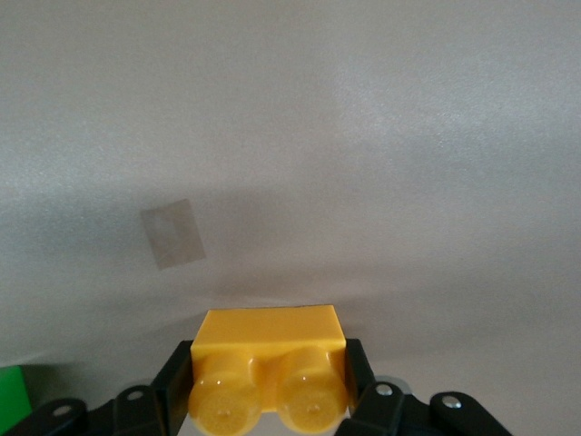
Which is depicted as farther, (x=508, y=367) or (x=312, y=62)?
(x=508, y=367)

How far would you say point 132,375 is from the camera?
172mm

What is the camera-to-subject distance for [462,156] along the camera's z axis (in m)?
0.167

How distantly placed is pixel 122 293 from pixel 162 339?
29mm

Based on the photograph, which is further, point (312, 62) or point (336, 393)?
point (312, 62)

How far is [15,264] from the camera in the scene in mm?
162

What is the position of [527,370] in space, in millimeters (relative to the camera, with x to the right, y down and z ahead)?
(124, 78, 184)

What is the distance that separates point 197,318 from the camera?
17.0cm

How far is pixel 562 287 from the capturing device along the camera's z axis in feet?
0.588

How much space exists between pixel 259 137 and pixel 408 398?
0.119 meters

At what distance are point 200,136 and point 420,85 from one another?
0.104 meters

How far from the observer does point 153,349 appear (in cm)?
17.1

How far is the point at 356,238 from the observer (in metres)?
0.169

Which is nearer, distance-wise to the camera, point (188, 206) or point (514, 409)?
point (188, 206)

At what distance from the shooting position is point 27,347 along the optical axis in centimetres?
16.7

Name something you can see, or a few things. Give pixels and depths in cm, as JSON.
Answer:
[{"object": "yellow block", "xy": [270, 364], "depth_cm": 13.5}]

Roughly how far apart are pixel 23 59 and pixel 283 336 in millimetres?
162

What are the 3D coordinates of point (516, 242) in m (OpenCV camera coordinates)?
(0.112, 0.010, 0.175)
